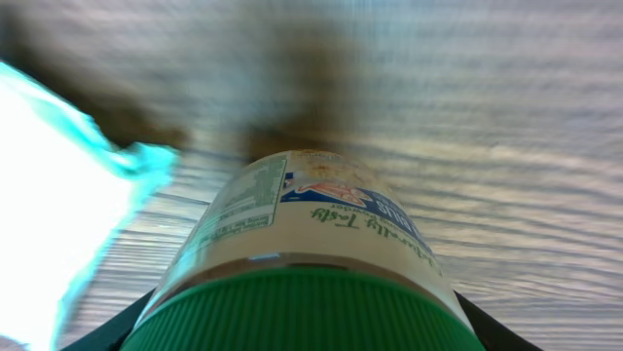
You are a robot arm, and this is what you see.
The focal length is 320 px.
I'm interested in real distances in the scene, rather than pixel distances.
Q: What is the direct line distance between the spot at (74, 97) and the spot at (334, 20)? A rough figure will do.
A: 0.10 m.
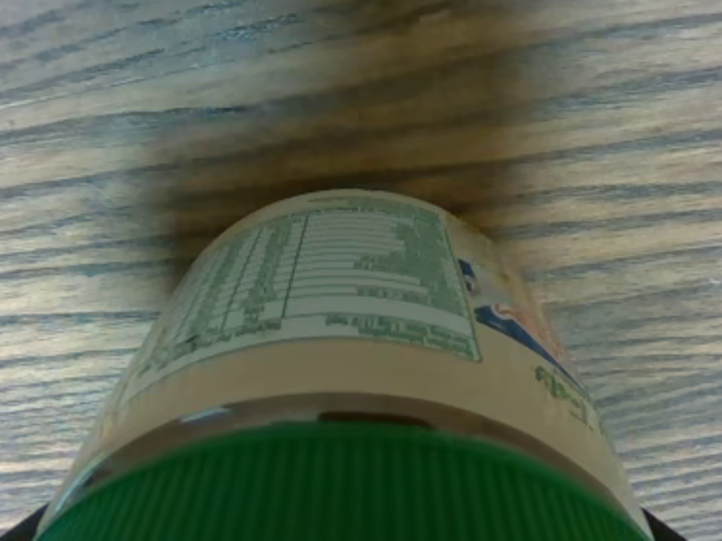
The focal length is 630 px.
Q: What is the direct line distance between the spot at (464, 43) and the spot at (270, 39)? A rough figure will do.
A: 0.03 m.
